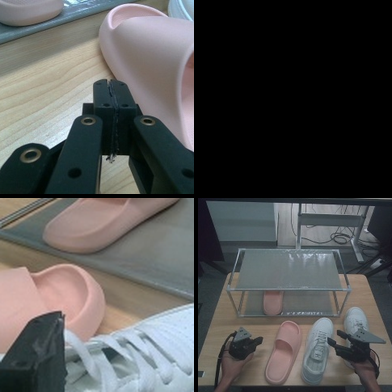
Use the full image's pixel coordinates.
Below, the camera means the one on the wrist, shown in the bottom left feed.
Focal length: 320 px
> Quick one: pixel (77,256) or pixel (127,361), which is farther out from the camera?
pixel (77,256)
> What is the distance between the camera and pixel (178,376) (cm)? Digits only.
15.5
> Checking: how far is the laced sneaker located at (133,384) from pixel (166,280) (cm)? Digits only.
20.7
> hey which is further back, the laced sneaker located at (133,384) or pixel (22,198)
pixel (22,198)
